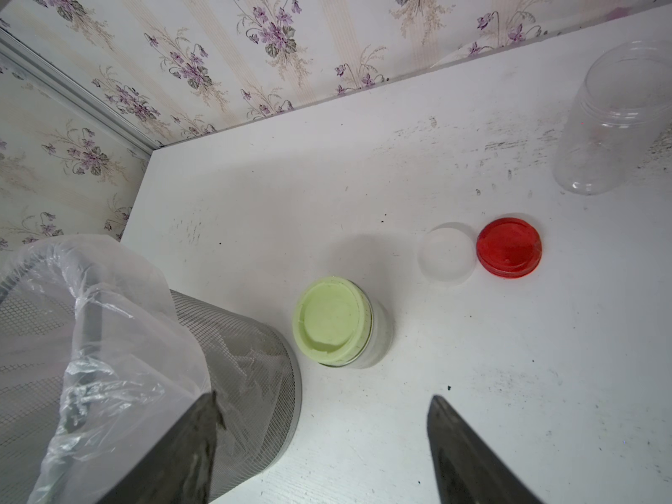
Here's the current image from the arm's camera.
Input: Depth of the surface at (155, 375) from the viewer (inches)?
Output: Maybe 6.3 inches.
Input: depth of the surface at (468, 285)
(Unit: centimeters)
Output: I'd estimate 34.1 centimeters.
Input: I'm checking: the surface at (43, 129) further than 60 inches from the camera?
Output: No
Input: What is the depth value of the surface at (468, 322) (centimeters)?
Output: 32.9 centimeters, roughly.
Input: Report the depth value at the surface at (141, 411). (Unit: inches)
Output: Around 5.8 inches.
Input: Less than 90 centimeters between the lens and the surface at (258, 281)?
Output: Yes
